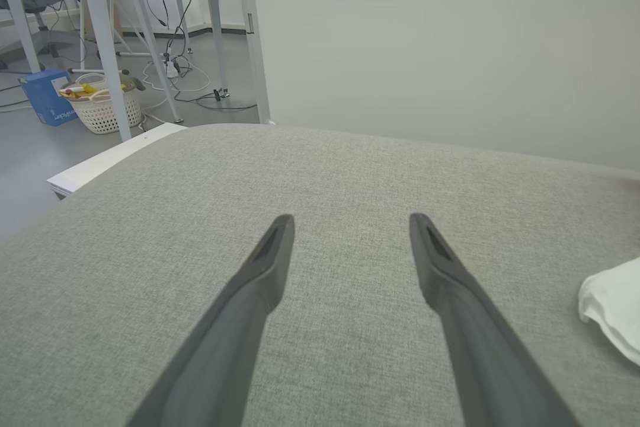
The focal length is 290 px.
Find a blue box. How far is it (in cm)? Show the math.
Location: (41, 83)
Edge pixels: (42, 71), (57, 125)
Size in the image = sqrt((57 - 42)**2 + (125 - 71)**2) = 56 px
Actual size ~ 21.3 cm
Depth = focal length * actual size / size in the image = 290 * 21.3 / 56 = 110.3 cm
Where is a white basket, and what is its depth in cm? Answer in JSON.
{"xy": [94, 110], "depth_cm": 105.4}
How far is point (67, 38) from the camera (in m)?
2.06
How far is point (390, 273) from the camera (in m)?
0.19
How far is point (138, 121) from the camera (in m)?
1.19
